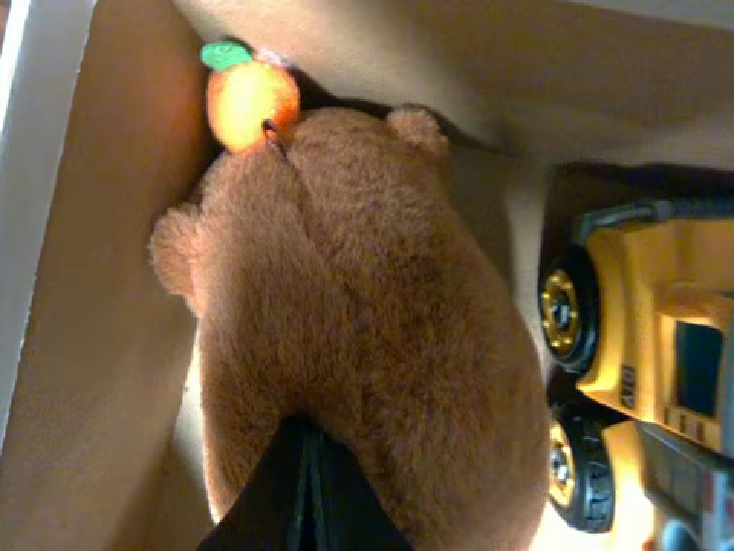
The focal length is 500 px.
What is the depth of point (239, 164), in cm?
10.7
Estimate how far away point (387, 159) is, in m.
0.104
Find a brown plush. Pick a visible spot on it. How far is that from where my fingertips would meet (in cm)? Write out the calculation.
Where the fingertips would meet: at (303, 455), depth ~ 9.5 cm
Brown plush: at (354, 306), depth ~ 9.2 cm
Ahead = object depth - fingertip depth = 9.2 - 9.5 = -0.3 cm
Right of the fingertips ~ 0.9 cm
Down from the fingertips ~ -2.9 cm
Distance = sqrt(ahead**2 + right**2 + down**2) = sqrt((-0.3)**2 + 0.9**2 + (-2.9)**2) = 3.1 cm
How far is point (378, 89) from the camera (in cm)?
11.4
